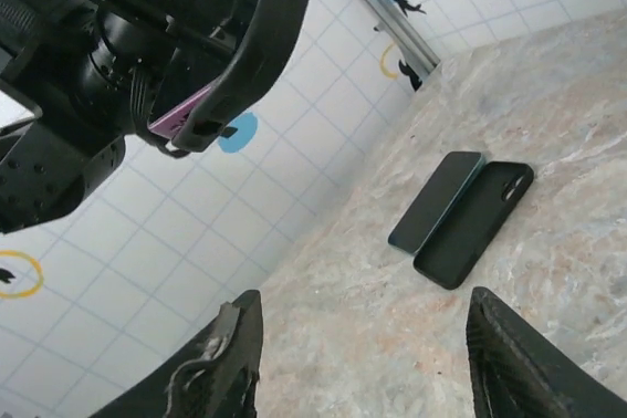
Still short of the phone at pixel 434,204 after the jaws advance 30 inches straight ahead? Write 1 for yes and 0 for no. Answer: 0
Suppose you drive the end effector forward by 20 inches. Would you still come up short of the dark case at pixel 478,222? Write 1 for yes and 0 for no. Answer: 0
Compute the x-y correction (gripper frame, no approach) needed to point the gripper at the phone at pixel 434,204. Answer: 3.3 inches to the right, then 8.0 inches down
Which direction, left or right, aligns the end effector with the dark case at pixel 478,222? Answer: Right
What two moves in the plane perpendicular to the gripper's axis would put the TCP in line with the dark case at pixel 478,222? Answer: 4.6 inches to the right, then 7.1 inches down
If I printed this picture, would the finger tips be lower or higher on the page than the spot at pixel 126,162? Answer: Lower
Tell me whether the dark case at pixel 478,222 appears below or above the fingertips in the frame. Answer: Above
